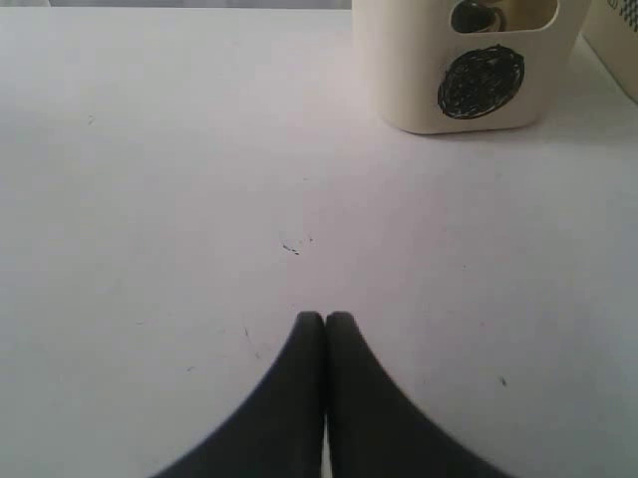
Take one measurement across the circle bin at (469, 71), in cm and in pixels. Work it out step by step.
Actual span ≈ 17.5 cm
Edges: (361, 66), (563, 66)
Span in the image = 563 - 361 = 202 px
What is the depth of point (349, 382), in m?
0.084
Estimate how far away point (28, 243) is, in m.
0.339
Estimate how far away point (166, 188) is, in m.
0.384
